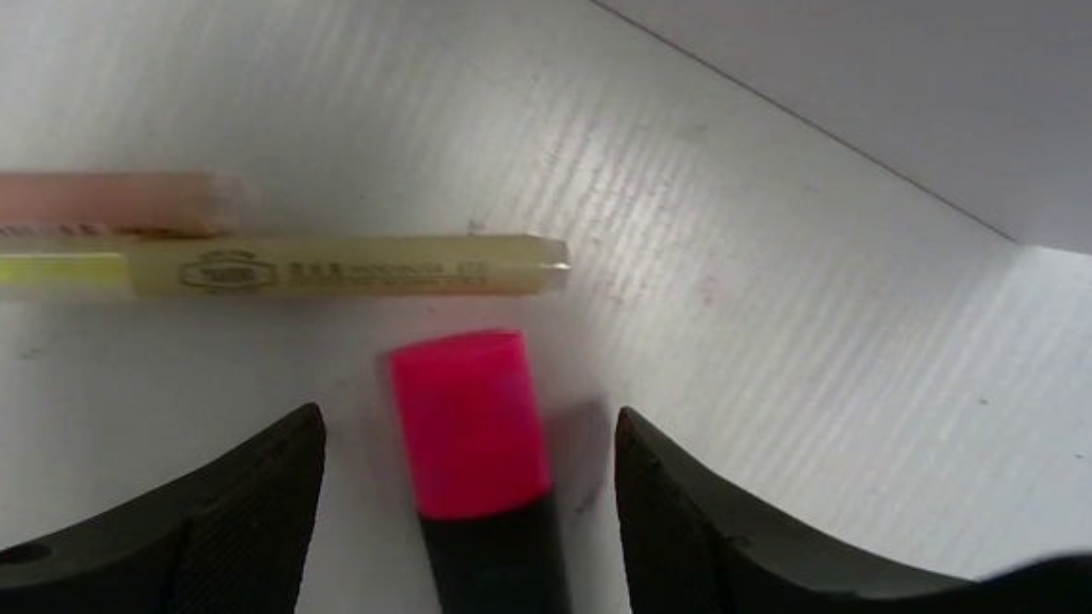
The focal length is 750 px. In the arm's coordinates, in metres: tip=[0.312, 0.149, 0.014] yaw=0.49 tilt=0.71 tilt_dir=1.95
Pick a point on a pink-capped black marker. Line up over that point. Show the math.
Pink-capped black marker: at (491, 607)
Spot straight below the gripper: (465, 423)
Gap right in the image ≈ 0.004 m
Gap up in the image ≈ -0.034 m
Image right, in the arm's axes = (cos(yaw), sin(yaw)) = (cos(0.49), sin(0.49)) = (0.882, 0.471)
Image up, in the arm's axes = (-sin(yaw), cos(yaw)) = (-0.471, 0.882)
Move = gap right · image right + gap up · image up = 0.004 · (0.882, 0.471) + (-0.034) · (-0.471, 0.882) = (0.020, -0.028) m
Goal = tip + move = (0.312, 0.149) + (0.020, -0.028) = (0.332, 0.121) m
Length of the move = √(0.020² + (-0.028)²) = 0.034 m
Lined up already (within 0.02 m)? 0.034 ≥ 0.02, so no
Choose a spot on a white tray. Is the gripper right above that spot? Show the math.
White tray: at (800, 27)
Spot straight below the gripper: (465, 423)
Gap right in the image ≈ 0.046 m
Gap up in the image ≈ 0.069 m
Image right, in the arm's axes = (cos(yaw), sin(yaw)) = (cos(0.49), sin(0.49)) = (0.882, 0.471)
Image up, in the arm's axes = (-sin(yaw), cos(yaw)) = (-0.471, 0.882)
Move = gap right · image right + gap up · image up = 0.046 · (0.882, 0.471) + 0.069 · (-0.471, 0.882) = (0.008, 0.083) m
Goal = tip + move = (0.312, 0.149) + (0.008, 0.083) = (0.320, 0.232) m
Length of the move = √(0.008² + 0.083²) = 0.083 m
Lined up (within 0.02 m)? 0.083 ≥ 0.02, so no
